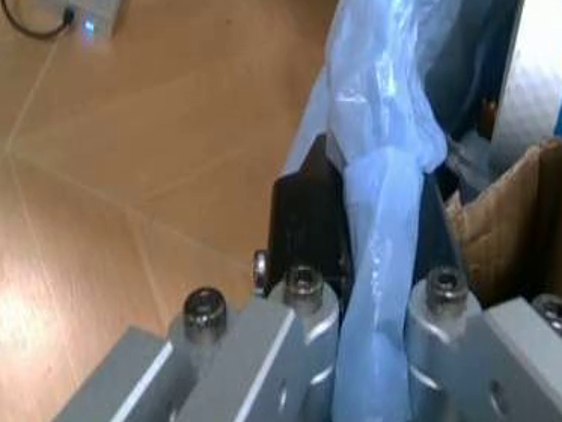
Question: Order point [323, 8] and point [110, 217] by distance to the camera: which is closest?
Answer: point [110, 217]

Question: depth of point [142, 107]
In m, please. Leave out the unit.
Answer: 0.879

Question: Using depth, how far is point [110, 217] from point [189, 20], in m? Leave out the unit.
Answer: 0.327

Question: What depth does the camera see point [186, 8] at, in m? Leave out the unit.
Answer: 0.949

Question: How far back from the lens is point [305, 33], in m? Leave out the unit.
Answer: 1.028

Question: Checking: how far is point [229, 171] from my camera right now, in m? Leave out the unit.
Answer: 0.907

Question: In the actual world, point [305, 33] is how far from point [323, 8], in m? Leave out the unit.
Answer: 0.072

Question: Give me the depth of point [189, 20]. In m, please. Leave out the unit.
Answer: 0.945

